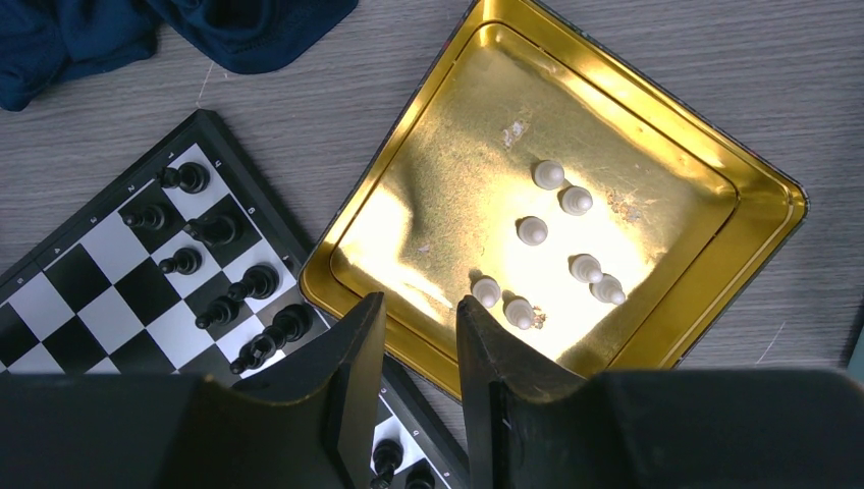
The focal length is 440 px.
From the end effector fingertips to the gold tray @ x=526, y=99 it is 14.3 cm.
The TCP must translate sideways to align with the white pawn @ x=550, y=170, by 7.0 cm to the right.
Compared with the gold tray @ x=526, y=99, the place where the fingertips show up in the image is lower.
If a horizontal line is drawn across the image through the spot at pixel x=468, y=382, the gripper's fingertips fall above it.
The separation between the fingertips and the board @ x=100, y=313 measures 22.6 cm.
